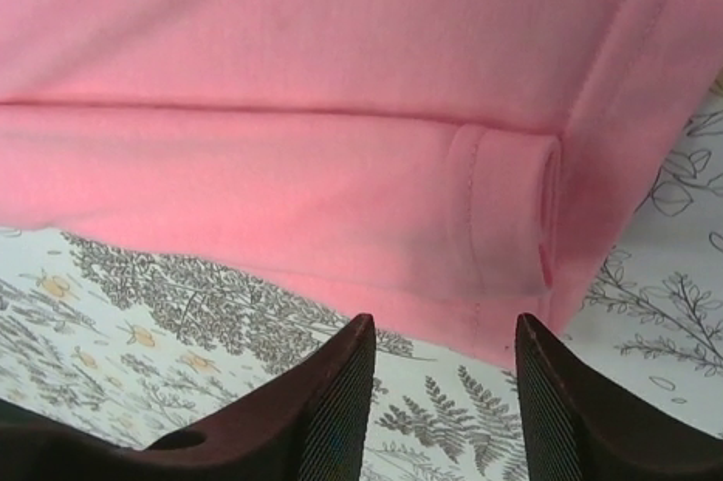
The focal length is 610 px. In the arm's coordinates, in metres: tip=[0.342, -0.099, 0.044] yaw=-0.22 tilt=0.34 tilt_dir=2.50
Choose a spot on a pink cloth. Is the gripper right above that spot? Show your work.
Pink cloth: pixel (392, 93)
Spot straight below the gripper: (462, 284)
Offset right in the picture ≈ -0.024 m
Offset up in the picture ≈ 0.043 m
Picture right, in the arm's axes = (cos(yaw), sin(yaw)) = (cos(-0.22), sin(-0.22)) = (0.976, -0.218)
Picture up, in the arm's axes = (-sin(yaw), cos(yaw)) = (0.218, 0.976)
Move = offset right * picture right + offset up * picture up = -0.024 * (0.976, -0.218) + 0.043 * (0.218, 0.976) = (-0.014, 0.047) m
New position = tip + move = (0.342, -0.099) + (-0.014, 0.047) = (0.328, -0.052) m
Distance to move = sqrt((-0.014)^2 + 0.047^2) = 0.049 m
Lined up (within 0.02 m)? 0.049 >= 0.02, so no
